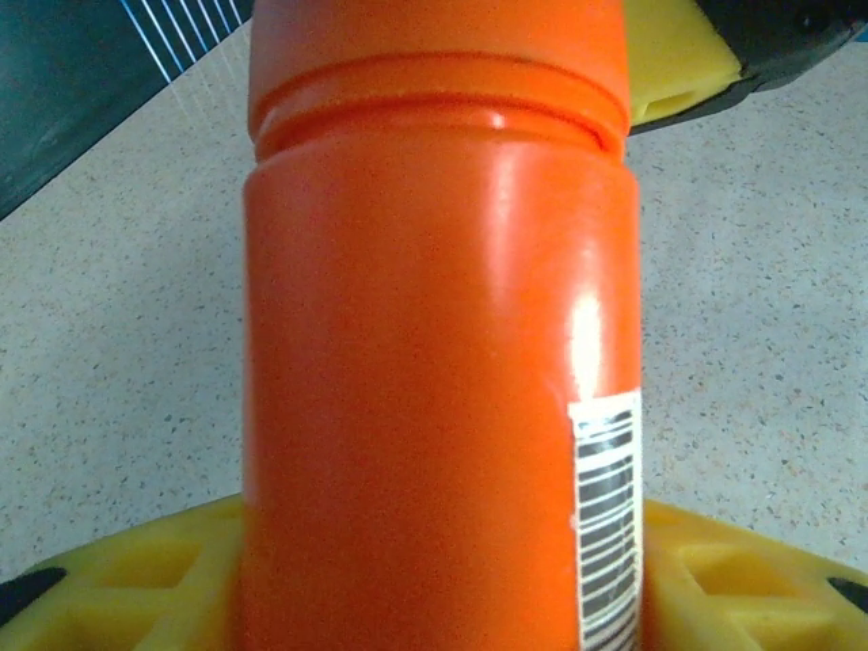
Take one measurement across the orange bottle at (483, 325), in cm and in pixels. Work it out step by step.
Real span ≈ 4.3 cm
Edges: (248, 325), (638, 325)
Span in the image = 638 - 248 = 390 px
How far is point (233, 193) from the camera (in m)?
0.405
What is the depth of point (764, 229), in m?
0.329
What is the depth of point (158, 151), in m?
0.446
